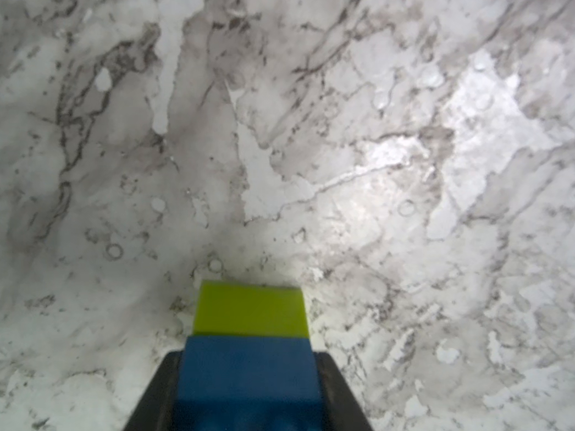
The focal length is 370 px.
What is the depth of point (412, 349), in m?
0.119
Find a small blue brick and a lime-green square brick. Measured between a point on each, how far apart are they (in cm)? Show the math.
Small blue brick: at (246, 430), depth: about 7.0 cm
Lime-green square brick: at (246, 310), depth: about 9.8 cm
Offset in the image plane: about 1.1 cm
Depth offset = 9.8 - 7.0 = 2.8 cm
Total distance = sqrt(offset in the image plane^2 + depth offset^2) = sqrt(1.1^2 + 2.8^2) = 3.0 cm
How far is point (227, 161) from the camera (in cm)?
9.6
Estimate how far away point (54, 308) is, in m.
0.114
